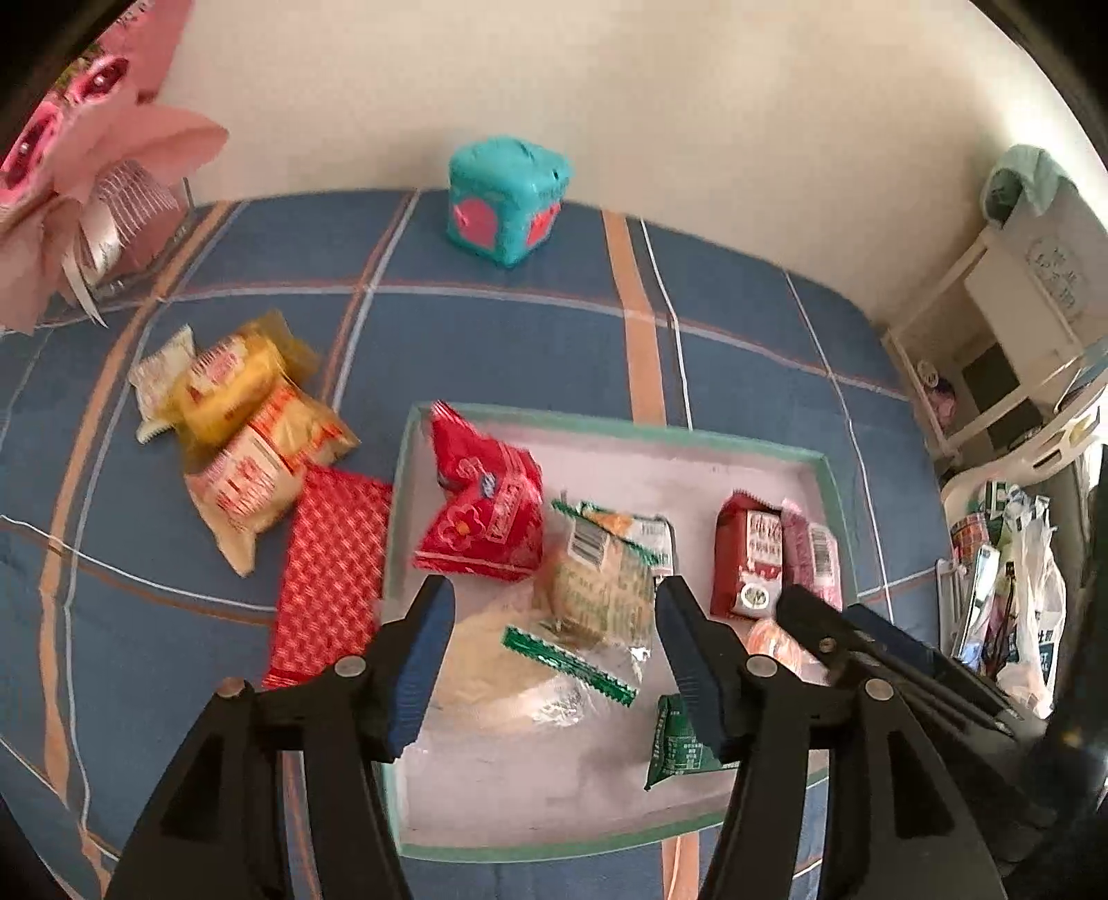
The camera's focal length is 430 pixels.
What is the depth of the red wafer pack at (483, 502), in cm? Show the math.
Physical span: about 6.3 cm
Opposite edges: (475, 573), (491, 437)
Apparent span = sqrt((491 - 475)^2 + (573 - 437)^2) = 137 px
Depth = focal length * physical span / apparent span = 430 * 6.3 / 137 = 19.8 cm
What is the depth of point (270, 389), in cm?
19.9
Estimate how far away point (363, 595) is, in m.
0.19
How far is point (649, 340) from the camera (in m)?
0.30
